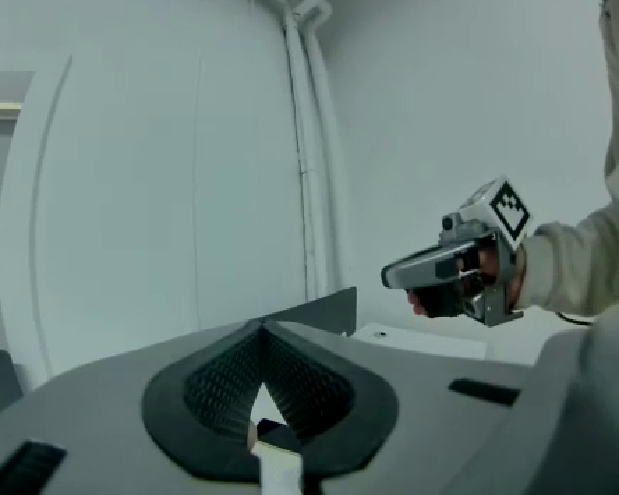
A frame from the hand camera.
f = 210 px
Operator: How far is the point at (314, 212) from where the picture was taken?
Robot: About 38 inches.
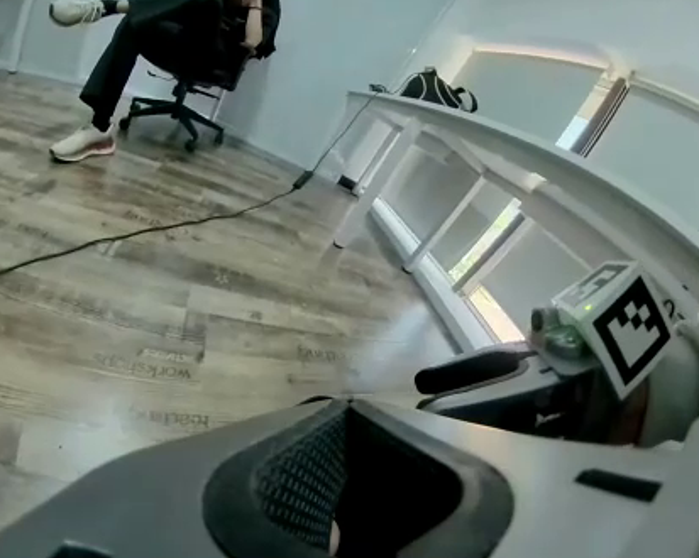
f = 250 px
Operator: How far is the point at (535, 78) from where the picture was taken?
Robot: About 48 inches.
